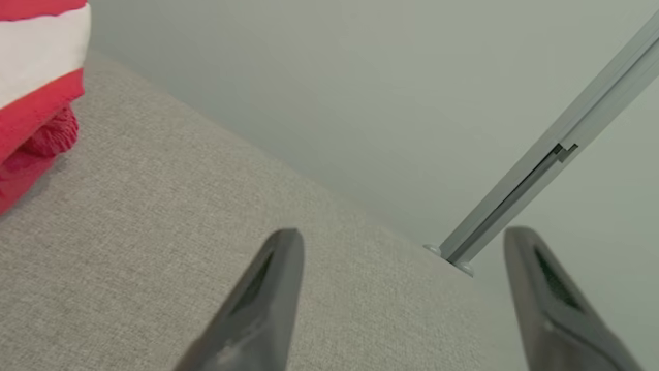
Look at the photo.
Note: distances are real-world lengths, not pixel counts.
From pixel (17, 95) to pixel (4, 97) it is 0.5 centimetres.
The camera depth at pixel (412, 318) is 36.4 centimetres.
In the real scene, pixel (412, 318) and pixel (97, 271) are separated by 20.6 centimetres, point to point.
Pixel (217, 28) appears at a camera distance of 66.3 centimetres.
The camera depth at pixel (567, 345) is 7.0 centimetres.
